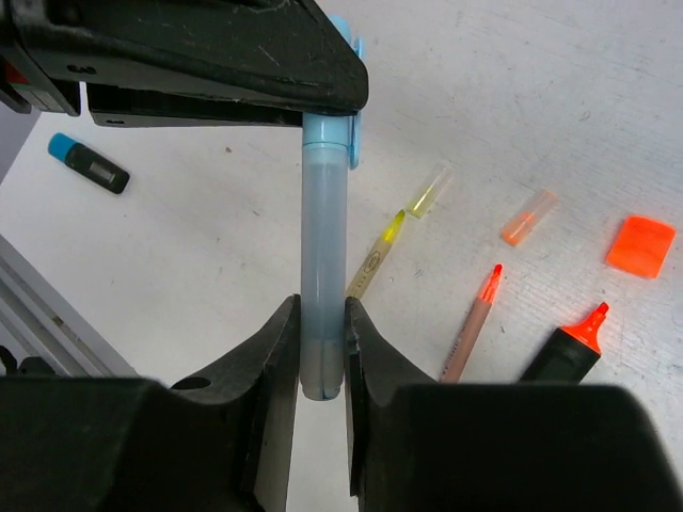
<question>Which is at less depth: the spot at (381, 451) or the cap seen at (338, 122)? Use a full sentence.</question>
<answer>When the spot at (381, 451) and the cap seen at (338, 122) are compared by distance to the camera, the closer is the spot at (381, 451).</answer>
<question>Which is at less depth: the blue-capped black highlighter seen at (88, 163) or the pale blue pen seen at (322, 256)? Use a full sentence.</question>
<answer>When the blue-capped black highlighter seen at (88, 163) and the pale blue pen seen at (322, 256) are compared by distance to the camera, the closer is the pale blue pen.</answer>
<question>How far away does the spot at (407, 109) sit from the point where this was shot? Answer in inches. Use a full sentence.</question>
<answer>The distance from the camera to the spot at (407, 109) is 12.5in.</answer>
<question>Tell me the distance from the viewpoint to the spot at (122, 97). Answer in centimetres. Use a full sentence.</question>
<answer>Measured from the camera, the spot at (122, 97) is 12.4cm away.</answer>
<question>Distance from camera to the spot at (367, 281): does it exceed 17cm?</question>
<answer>yep</answer>
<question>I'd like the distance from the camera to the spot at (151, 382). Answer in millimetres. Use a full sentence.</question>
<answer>The z-distance from the camera to the spot at (151, 382) is 35mm.</answer>
